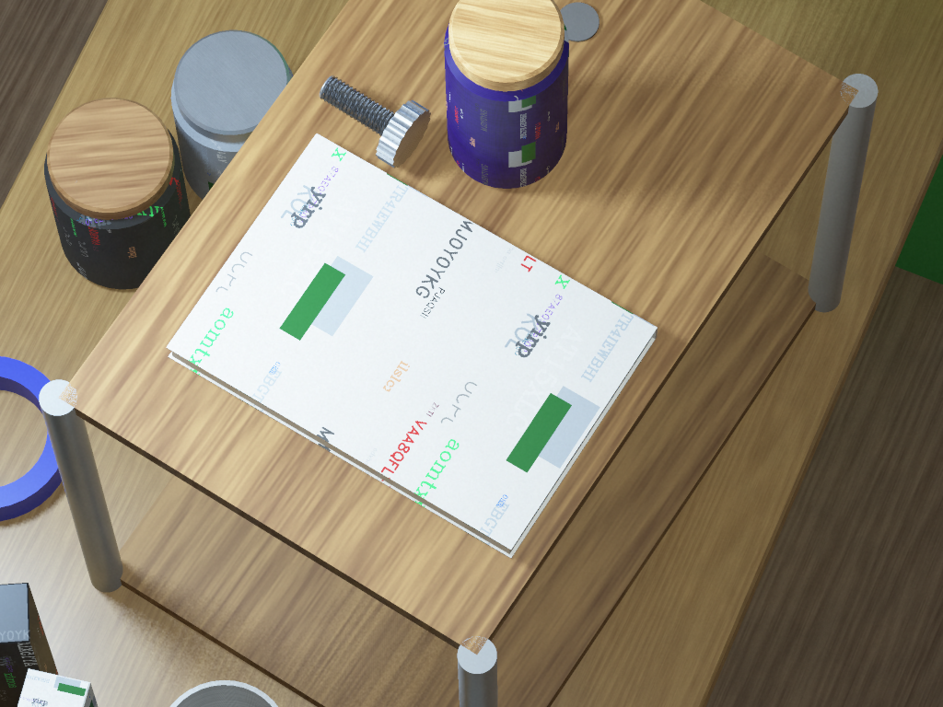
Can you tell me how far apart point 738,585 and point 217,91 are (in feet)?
1.467

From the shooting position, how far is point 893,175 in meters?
2.773

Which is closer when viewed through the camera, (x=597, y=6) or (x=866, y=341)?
(x=597, y=6)

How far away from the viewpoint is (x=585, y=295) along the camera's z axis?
2.395m

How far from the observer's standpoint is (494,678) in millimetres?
2353

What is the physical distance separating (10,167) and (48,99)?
0.216ft

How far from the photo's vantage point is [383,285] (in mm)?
2398

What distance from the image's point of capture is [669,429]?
106.17 inches

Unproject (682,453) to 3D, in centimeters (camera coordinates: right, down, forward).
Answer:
(13.3, 6.3, 269.1)

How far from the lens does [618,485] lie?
2.683 metres

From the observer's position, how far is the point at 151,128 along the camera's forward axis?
2.656 metres

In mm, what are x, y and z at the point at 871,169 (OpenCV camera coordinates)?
(259, -119, 2775)

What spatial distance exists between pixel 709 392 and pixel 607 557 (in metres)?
0.128

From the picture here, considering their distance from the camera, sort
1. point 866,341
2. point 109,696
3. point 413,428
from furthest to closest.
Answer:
point 866,341 > point 109,696 > point 413,428

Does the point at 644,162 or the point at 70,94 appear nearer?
the point at 644,162

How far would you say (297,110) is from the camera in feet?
8.057

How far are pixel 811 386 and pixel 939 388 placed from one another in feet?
2.171
